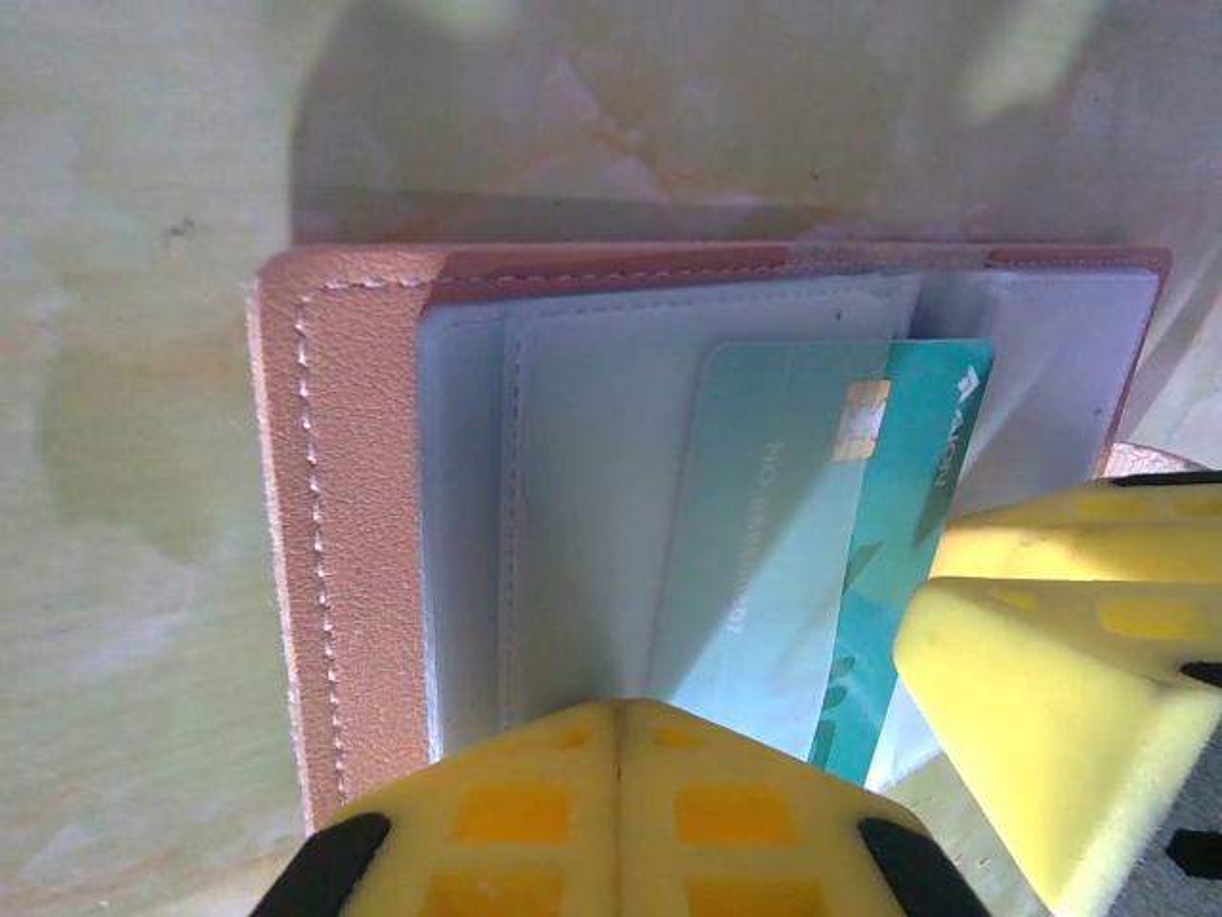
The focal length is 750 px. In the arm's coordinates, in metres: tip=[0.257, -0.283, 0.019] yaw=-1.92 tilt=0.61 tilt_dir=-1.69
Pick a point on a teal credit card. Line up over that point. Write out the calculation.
Teal credit card: pixel (936, 377)
Where the gripper would land: (619, 692)
Offset right in the image ~ 0.050 m
Offset up in the image ~ 0.034 m
Image right, in the arm's axes = (cos(yaw), sin(yaw)) = (cos(-1.92), sin(-1.92)) = (-0.342, -0.940)
Image up, in the arm's axes = (-sin(yaw), cos(yaw)) = (0.940, -0.342)
Move = offset right * image right + offset up * image up = 0.050 * (-0.342, -0.940) + 0.034 * (0.940, -0.342) = (0.015, -0.059) m
Goal = tip + move = (0.257, -0.283) + (0.015, -0.059) = (0.272, -0.342) m
Distance to move = sqrt(0.015**2 + (-0.059)**2) = 0.061 m
Lined up before the move (within 0.02 m)? 0.061 >= 0.02, so no
